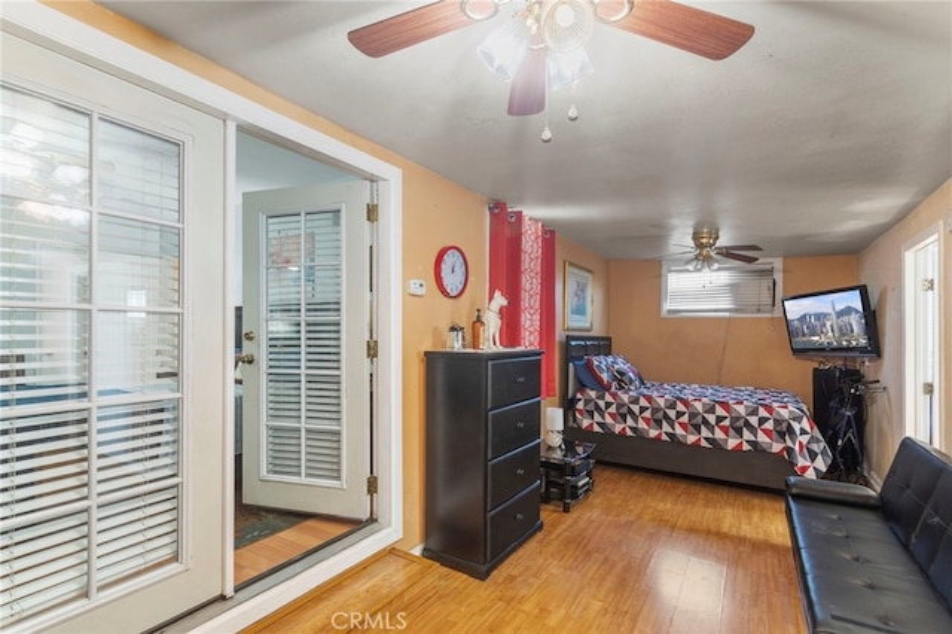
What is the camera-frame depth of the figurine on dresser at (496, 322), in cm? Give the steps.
Opposite edges: (499, 290), (490, 347)
True size across the line of sight ≈ 34.8 cm
Size in the image = √((499 - 490)² + (347 - 290)²) = 58 px
Focal length ≈ 480 px
Depth = focal length · true size / size in the image = 480 · 34.8 / 58 = 288.0 cm
